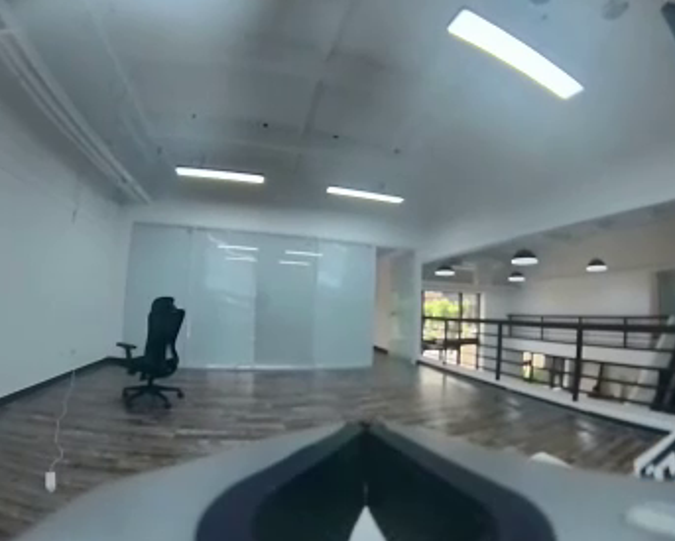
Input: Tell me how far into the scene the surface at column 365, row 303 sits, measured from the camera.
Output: 510 centimetres
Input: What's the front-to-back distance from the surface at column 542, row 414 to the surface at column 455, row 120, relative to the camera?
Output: 90 centimetres
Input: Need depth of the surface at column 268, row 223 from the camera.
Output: 479 centimetres
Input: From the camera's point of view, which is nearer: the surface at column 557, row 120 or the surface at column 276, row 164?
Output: the surface at column 557, row 120
